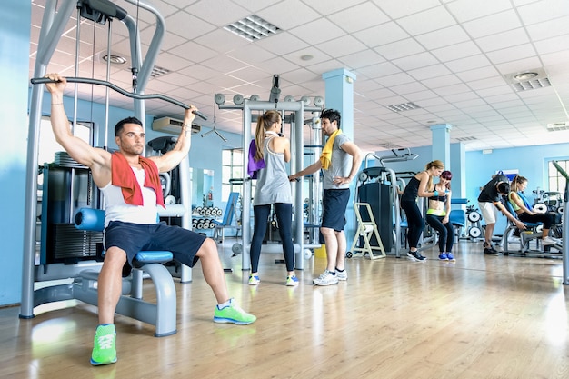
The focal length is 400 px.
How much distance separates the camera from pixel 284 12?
4281 mm

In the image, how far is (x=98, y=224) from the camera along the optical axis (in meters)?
1.92

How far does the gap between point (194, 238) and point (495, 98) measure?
721 centimetres

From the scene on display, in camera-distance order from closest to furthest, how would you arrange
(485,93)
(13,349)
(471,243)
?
1. (13,349)
2. (485,93)
3. (471,243)

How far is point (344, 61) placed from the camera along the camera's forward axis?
18.5 feet

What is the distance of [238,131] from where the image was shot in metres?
10.7

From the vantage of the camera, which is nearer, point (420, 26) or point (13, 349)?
point (13, 349)

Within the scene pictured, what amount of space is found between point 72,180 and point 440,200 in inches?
173

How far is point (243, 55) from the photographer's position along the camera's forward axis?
5.52 meters

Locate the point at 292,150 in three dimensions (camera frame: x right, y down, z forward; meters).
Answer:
(0.09, -0.44, 4.55)

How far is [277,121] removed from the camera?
128 inches

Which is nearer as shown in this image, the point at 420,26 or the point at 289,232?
the point at 289,232

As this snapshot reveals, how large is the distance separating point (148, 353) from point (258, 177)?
6.19ft

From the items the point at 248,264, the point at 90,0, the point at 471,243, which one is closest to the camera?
the point at 90,0

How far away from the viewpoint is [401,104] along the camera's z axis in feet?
25.9

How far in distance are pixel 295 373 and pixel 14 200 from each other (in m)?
2.05

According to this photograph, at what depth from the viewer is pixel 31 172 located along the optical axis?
2.11 meters

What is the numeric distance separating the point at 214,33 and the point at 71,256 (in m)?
3.38

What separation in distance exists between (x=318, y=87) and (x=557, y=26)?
132 inches

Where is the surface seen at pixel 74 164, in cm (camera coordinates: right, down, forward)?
(-121, -14, 233)

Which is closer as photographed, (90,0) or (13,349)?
(13,349)

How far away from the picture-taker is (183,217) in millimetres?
3033

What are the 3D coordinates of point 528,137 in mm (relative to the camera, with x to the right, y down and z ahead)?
(6727, -1428, 11164)
